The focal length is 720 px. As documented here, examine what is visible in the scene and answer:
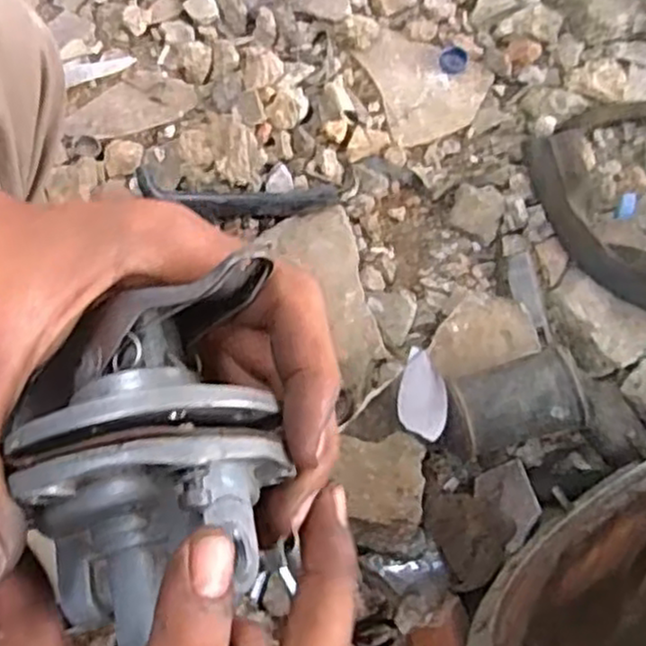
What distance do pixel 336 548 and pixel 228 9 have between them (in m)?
0.74

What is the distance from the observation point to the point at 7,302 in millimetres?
178

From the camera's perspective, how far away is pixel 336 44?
2.665 feet

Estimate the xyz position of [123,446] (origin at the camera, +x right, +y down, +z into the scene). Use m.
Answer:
(-0.044, 0.027, 0.153)

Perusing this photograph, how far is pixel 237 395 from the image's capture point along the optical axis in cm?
17.0

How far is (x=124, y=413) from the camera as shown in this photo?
156 mm

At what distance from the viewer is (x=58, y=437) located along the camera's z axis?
0.15 metres

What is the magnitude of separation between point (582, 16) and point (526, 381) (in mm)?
429

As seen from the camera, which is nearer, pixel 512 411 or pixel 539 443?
pixel 512 411

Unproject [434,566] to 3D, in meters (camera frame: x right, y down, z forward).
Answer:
(0.097, 0.219, 0.655)

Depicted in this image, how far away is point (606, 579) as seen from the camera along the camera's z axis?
20.87 inches

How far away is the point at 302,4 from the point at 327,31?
0.137ft

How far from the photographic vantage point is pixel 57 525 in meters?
0.17

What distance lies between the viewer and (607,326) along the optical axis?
726mm

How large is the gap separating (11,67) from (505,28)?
2.182 ft

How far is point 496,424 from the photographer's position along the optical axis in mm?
657

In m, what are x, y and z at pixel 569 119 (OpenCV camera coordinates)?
(0.259, -0.217, 0.800)

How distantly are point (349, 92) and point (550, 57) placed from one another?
0.23 m

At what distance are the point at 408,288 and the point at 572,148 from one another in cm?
22.3
